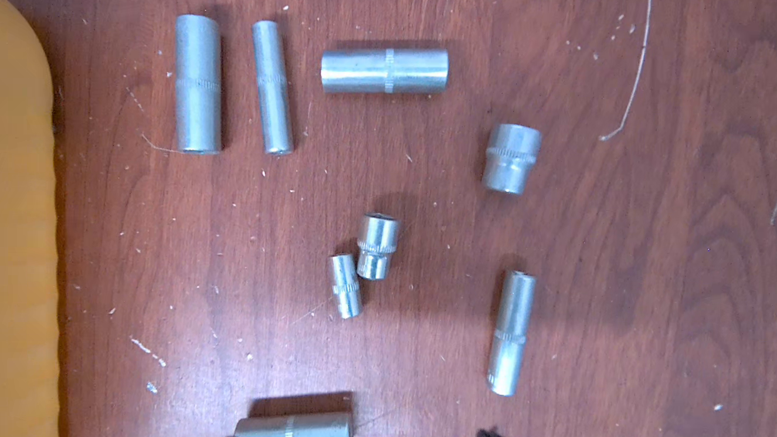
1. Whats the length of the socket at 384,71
1.8 inches.
